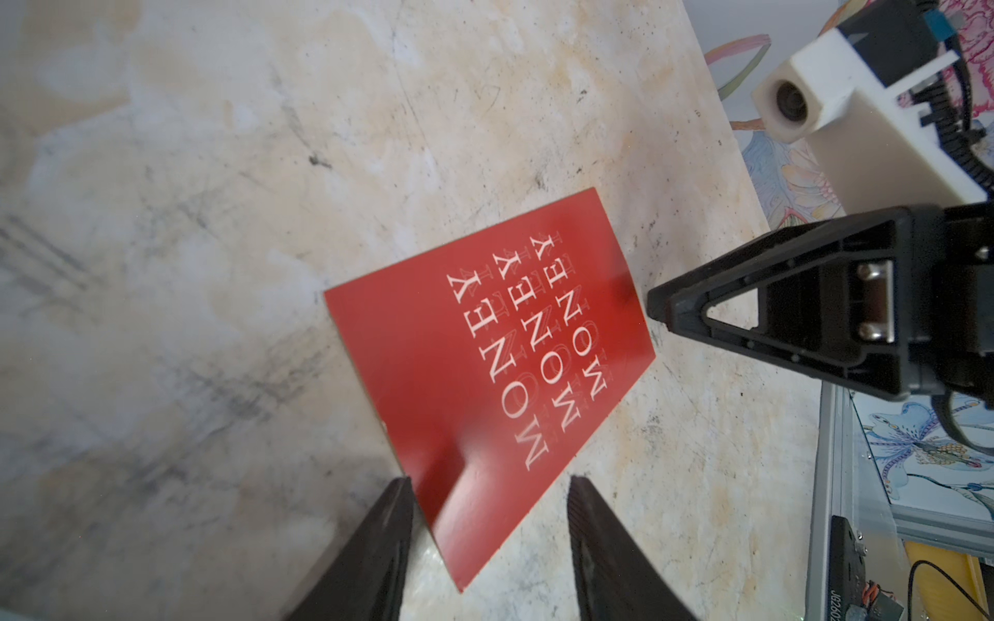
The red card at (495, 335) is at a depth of 13 cm.
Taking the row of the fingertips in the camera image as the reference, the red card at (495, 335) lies above it.
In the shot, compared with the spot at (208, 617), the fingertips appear higher.
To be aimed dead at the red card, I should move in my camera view up.
